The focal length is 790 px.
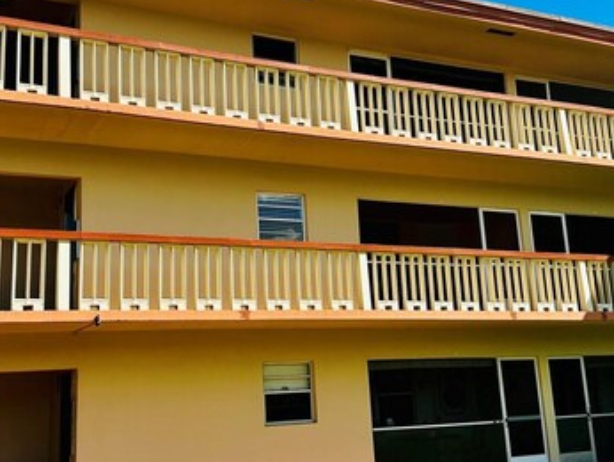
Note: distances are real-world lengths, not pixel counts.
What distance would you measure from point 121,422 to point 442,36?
912 centimetres

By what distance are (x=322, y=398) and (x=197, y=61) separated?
5.74 metres

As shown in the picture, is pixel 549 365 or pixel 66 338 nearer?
pixel 66 338

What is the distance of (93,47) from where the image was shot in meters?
11.5

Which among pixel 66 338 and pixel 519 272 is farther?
pixel 519 272

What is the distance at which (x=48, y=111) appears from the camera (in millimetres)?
10808

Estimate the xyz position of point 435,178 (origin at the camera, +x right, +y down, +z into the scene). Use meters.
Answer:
(2.42, -0.99, 15.00)

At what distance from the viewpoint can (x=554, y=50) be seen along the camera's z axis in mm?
16022

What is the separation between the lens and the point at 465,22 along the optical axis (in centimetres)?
1462

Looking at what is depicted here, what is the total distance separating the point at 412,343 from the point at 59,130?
691 centimetres

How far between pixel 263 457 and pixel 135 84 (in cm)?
604

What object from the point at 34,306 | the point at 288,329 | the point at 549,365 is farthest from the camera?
the point at 549,365

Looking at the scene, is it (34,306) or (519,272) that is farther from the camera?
(519,272)

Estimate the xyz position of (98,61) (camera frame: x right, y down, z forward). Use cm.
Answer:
(-308, -251, 1165)

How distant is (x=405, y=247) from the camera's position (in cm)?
1282

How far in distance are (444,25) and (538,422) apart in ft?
24.8

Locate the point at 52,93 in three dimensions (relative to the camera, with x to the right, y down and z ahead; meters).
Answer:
(-3.79, -2.04, 11.70)

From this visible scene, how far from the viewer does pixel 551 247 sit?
15.9m

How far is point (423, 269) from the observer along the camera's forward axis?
1296 centimetres

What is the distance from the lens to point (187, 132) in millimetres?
12007

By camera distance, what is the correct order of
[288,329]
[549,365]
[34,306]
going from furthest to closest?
[549,365]
[288,329]
[34,306]

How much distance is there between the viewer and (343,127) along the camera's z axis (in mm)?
13023

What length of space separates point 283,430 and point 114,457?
105 inches
